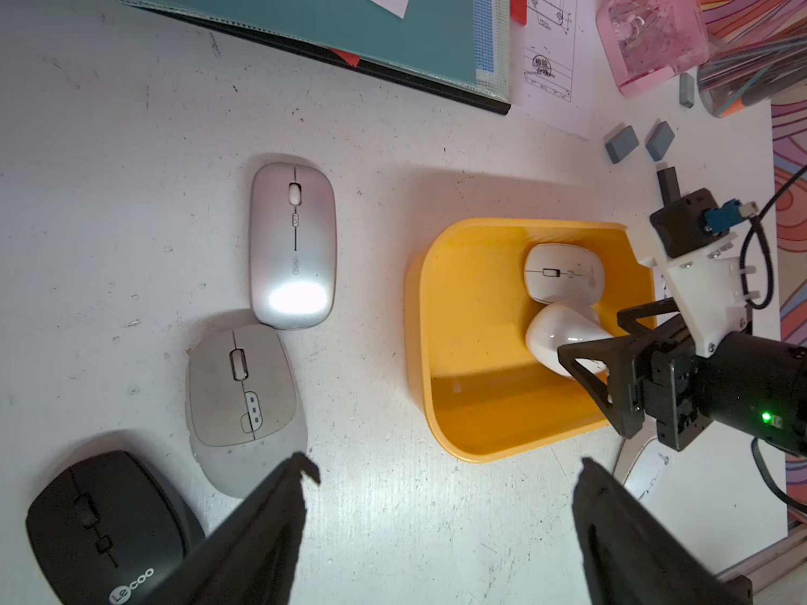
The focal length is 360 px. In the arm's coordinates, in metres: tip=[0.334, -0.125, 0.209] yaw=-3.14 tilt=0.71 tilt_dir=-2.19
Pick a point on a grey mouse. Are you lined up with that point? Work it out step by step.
Grey mouse: at (293, 226)
Going straight down, the gripper lands at: (323, 374)
Offset right in the image: about -0.027 m
Offset up in the image: about 0.099 m
Image right, in the arm's axes = (cos(yaw), sin(yaw)) = (cos(-3.14), sin(-3.14)) = (-1.000, -0.002)
Image up, in the arm's axes = (-sin(yaw), cos(yaw)) = (0.002, -1.000)
Move = offset right * image right + offset up * image up = -0.027 * (-1.000, -0.002) + 0.099 * (0.002, -1.000) = (0.027, -0.099) m
Target = tip + move = (0.334, -0.125) + (0.027, -0.099) = (0.361, -0.224) m
Length of the move = sqrt(0.027^2 + (-0.099)^2) = 0.103 m
Lined up (within 0.02 m)? 0.103 >= 0.02, so no
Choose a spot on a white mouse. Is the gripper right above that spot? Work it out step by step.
White mouse: at (242, 408)
Going straight down, the gripper lands at: (323, 374)
Offset right in the image: about -0.052 m
Offset up in the image: about -0.010 m
Image right, in the arm's axes = (cos(yaw), sin(yaw)) = (cos(-3.14), sin(-3.14)) = (-1.000, -0.002)
Image up, in the arm's axes = (-sin(yaw), cos(yaw)) = (0.002, -1.000)
Move = offset right * image right + offset up * image up = -0.052 * (-1.000, -0.002) + (-0.010) * (0.002, -1.000) = (0.052, 0.010) m
Target = tip + move = (0.334, -0.125) + (0.052, 0.010) = (0.386, -0.115) m
Length of the move = sqrt(0.052^2 + 0.010^2) = 0.053 m
Lined up (within 0.02 m)? 0.053 >= 0.02, so no
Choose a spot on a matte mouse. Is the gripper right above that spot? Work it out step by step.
Matte mouse: at (111, 526)
Going straight down, the gripper lands at: (323, 374)
Offset right in the image: about -0.114 m
Offset up in the image: about -0.065 m
Image right, in the arm's axes = (cos(yaw), sin(yaw)) = (cos(-3.14), sin(-3.14)) = (-1.000, -0.002)
Image up, in the arm's axes = (-sin(yaw), cos(yaw)) = (0.002, -1.000)
Move = offset right * image right + offset up * image up = -0.114 * (-1.000, -0.002) + (-0.065) * (0.002, -1.000) = (0.114, 0.065) m
Target = tip + move = (0.334, -0.125) + (0.114, 0.065) = (0.448, -0.060) m
Length of the move = sqrt(0.114^2 + 0.065^2) = 0.131 m
Lined up (within 0.02 m)? 0.131 >= 0.02, so no
